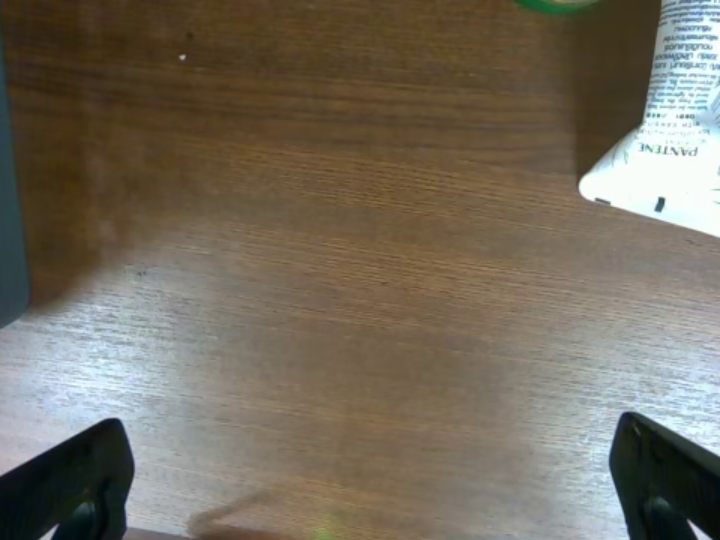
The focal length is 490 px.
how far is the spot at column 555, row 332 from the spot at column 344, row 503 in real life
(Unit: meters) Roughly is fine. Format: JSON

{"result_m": 0.18}

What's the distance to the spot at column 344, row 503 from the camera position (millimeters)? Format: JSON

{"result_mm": 333}

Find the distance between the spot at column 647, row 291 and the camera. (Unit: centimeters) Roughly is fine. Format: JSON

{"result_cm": 26}

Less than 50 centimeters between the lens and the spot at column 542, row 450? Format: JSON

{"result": true}

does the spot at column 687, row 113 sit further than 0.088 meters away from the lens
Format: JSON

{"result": true}

